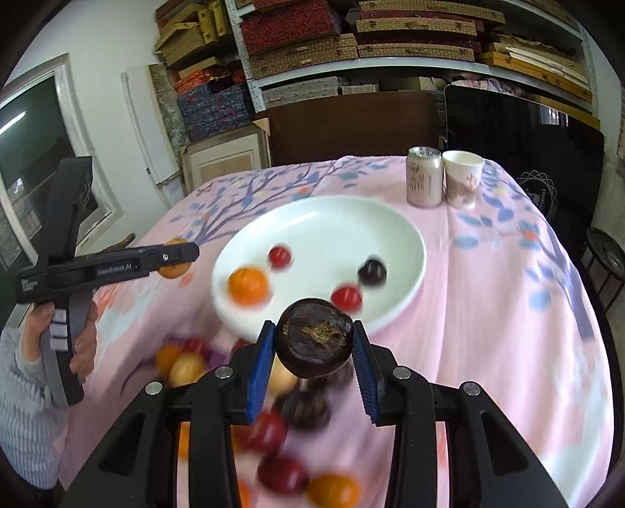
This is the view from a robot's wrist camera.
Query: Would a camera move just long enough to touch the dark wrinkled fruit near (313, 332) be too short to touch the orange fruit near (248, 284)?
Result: Yes.
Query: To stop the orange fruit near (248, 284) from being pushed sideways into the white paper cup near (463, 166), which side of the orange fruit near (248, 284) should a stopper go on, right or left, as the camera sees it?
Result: Right.
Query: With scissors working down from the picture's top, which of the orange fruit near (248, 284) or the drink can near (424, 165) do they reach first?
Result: The drink can.
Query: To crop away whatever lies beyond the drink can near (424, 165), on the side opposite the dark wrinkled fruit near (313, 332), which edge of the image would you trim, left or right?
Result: Right.
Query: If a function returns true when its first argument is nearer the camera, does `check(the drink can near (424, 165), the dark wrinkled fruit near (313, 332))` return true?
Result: No.
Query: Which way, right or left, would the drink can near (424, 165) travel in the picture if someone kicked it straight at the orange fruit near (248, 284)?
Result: Left.
